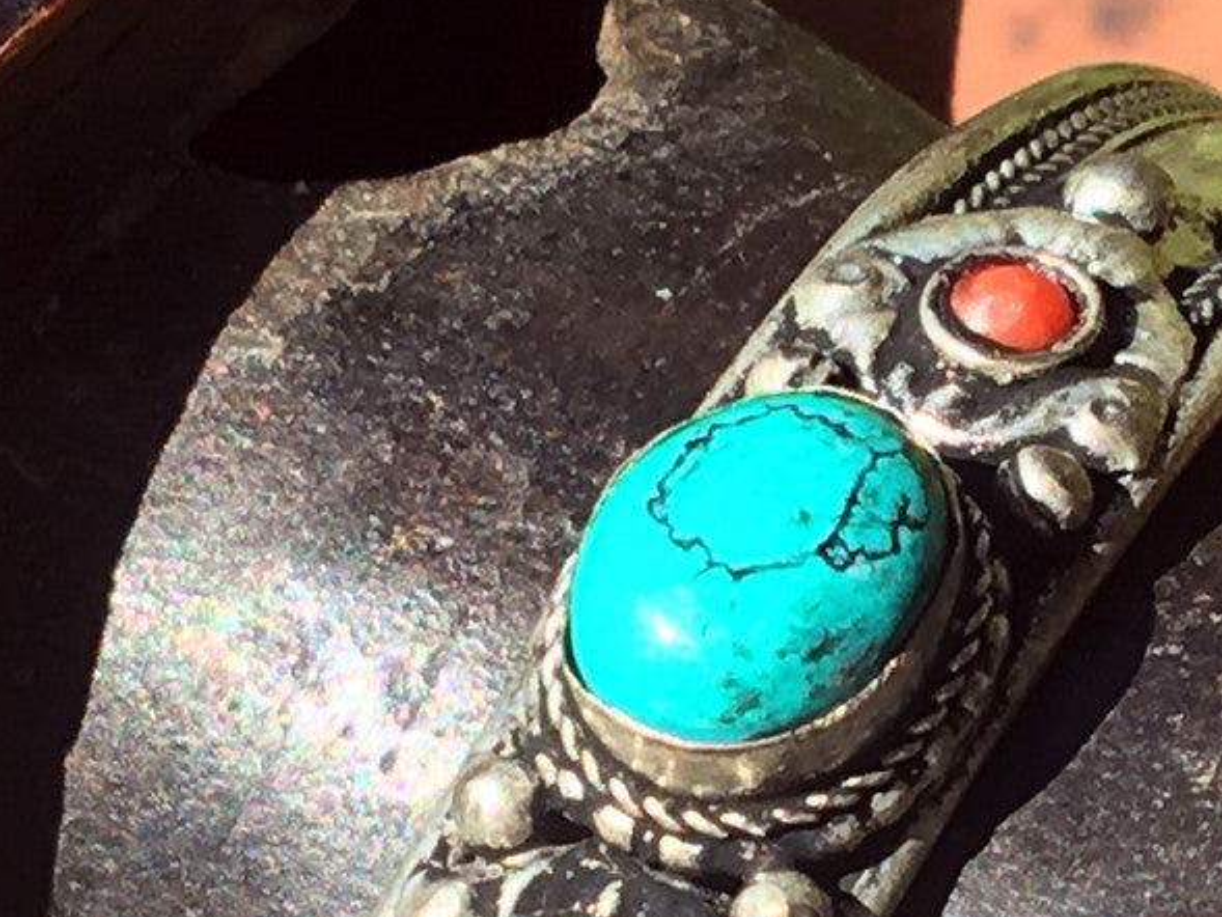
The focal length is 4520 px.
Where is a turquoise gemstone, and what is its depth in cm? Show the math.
Location: (758, 565)
Edge pixels: (588, 687), (922, 449)
Size in pixels = √((922 - 588)² + (687 - 449)²) = 410 px
Actual size ≈ 1.0 cm
Distance = focal length × actual size / size in pixels = 4520 × 1.0 / 410 = 11.0 cm
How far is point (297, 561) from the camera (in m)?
0.124
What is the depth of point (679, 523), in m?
0.114
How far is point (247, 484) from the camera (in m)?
0.125
